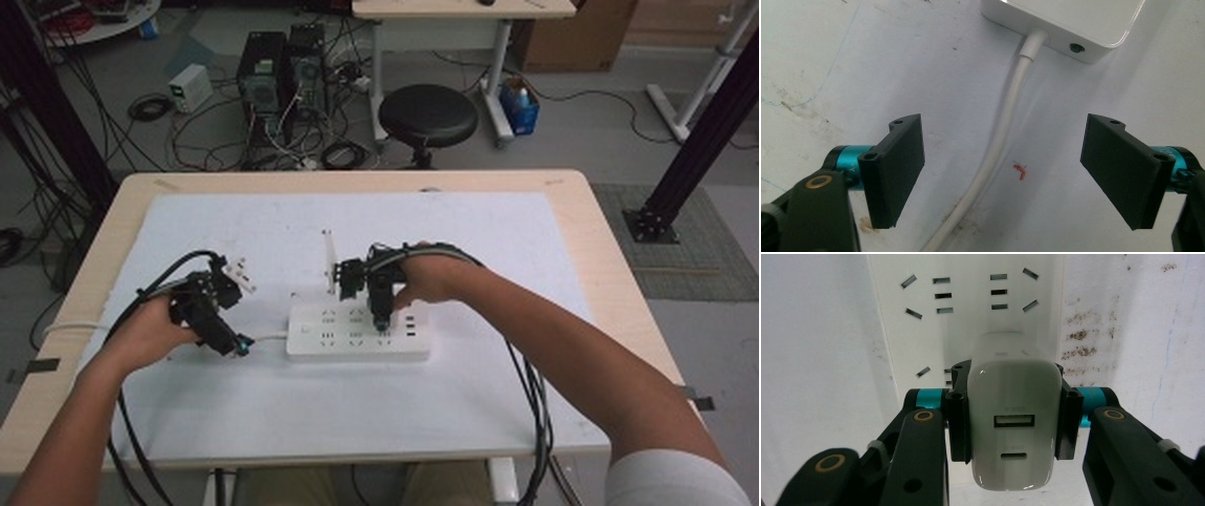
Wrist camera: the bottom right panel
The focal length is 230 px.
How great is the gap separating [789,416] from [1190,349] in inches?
10.56

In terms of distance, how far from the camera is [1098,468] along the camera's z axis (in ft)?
0.232

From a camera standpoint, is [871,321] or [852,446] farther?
[852,446]

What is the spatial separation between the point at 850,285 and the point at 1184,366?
0.215 m

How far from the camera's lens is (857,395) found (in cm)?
14.8

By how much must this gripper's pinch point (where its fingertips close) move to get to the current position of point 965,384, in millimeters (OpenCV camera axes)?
(-16, -5, -25)

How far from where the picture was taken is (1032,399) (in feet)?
0.259

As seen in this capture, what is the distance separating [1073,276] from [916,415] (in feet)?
0.374

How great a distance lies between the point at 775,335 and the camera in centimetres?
13.2

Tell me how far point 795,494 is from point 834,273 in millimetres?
117

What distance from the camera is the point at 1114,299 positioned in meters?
0.134

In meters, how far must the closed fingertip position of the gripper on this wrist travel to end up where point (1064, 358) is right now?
0.058

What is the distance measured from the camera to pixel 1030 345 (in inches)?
3.29

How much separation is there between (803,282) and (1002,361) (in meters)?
0.123

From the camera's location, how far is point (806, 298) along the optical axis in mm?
126

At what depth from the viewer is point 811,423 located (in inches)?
6.07

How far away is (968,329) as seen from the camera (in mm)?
108

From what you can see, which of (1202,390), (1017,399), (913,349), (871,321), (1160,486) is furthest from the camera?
(1202,390)

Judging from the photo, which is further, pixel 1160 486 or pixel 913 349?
pixel 913 349

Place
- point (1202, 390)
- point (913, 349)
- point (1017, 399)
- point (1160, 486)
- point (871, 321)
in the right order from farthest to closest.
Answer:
point (1202, 390) → point (871, 321) → point (913, 349) → point (1017, 399) → point (1160, 486)

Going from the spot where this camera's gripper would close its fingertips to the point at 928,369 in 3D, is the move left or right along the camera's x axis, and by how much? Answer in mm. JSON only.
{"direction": "left", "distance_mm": 36}

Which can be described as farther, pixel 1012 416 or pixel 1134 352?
pixel 1134 352

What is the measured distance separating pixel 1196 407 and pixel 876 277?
221mm

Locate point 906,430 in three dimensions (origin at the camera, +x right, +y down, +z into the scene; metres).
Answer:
(-0.022, 0.015, 0.067)

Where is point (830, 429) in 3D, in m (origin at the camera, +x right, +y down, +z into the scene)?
(-0.105, 0.034, 0.156)

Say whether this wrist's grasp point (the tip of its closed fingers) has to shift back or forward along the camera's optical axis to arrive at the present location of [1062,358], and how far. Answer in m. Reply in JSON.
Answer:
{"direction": "forward", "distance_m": 0.033}

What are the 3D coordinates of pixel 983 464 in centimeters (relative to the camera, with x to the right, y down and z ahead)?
(0.0, 3.3, 8.8)
